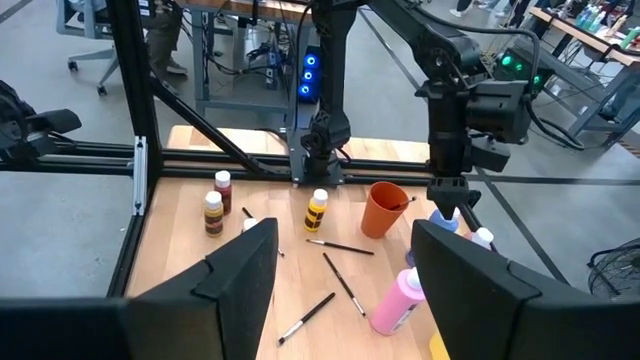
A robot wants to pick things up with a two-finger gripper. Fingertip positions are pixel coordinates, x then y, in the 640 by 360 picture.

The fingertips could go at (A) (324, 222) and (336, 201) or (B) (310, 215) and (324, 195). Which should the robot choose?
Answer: B

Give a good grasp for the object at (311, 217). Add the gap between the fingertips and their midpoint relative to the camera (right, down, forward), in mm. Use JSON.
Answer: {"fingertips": [[304, 201], [330, 209]], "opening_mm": 52, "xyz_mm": [-2, 55, 643]}

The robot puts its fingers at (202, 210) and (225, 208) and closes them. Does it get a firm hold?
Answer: Yes

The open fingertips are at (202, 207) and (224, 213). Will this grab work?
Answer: Yes

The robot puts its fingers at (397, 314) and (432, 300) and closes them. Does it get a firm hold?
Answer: No

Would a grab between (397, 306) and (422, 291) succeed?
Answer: Yes

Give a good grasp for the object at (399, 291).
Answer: [[392, 265], [418, 318]]

